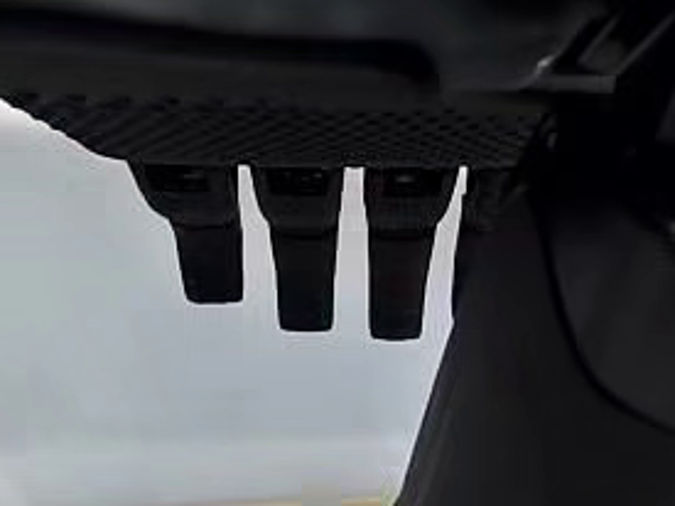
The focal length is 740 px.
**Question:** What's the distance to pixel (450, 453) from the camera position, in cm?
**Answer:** Approx. 7.2 cm.

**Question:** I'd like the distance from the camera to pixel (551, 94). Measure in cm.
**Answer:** Approx. 6.3 cm.

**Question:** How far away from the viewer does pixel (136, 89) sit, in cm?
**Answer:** Approx. 6.7 cm.

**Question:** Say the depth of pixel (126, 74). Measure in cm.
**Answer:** Approx. 6.5 cm.

